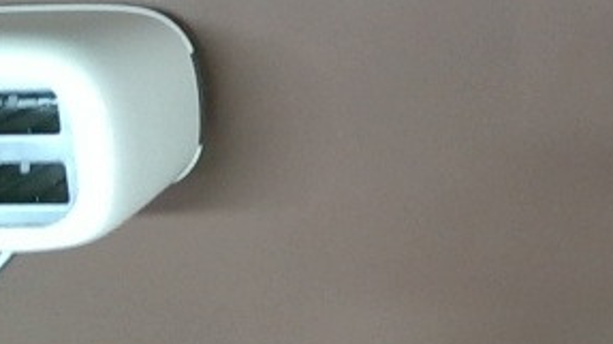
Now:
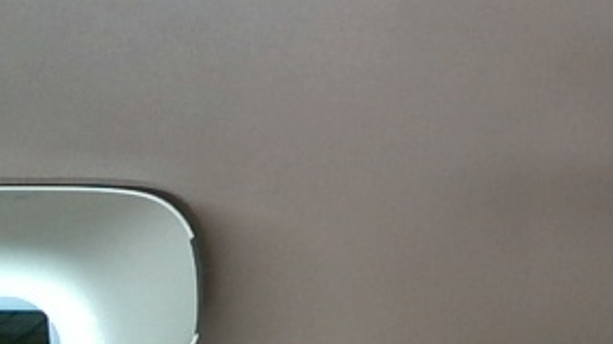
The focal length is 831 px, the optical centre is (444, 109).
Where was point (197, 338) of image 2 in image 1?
[201, 150]
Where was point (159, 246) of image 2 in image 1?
[162, 53]
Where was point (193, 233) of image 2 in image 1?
[193, 49]
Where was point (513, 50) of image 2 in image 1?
out of view
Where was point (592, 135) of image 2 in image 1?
out of view
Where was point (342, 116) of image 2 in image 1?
out of view
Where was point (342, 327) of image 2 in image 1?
[340, 140]
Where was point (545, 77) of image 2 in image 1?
out of view
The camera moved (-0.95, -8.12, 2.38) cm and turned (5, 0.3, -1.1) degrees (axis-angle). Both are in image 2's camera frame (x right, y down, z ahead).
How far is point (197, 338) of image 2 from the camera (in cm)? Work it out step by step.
Same point in image 1: (201, 150)
Lens distortion: small
With the camera's turn undone = (201, 150) rotated by (-5, -0.3, 1.1) degrees = (193, 219)
Disparity in y = 219 - 338 = -119 px
Pixels from centre = 219 - 109 = 110 px
Depth = (focal length * move down - pixels from centre * move ahead) / disparity = (831 * (-8.12) - 110 * 2.38) / (-119) = (-6747.72 - 261.8) / (-119) = -7009.52 / (-119) = 58.9 cm
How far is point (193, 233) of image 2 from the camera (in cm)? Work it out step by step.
Same point in image 1: (193, 49)
Lens distortion: small
With the camera's turn undone = (193, 49) rotated by (-5, -0.3, 1.1) degrees = (189, 117)
Disparity in y = 117 - 233 = -116 px
Pixels from centre = 117 - 109 = 8 px
Depth = (focal length * move down - pixels from centre * move ahead) / disparity = (831 * (-8.12) - 8 * 2.38) / (-116) = (-6747.72 - 19.04) / (-116) = -6766.76 / (-116) = 58.3 cm
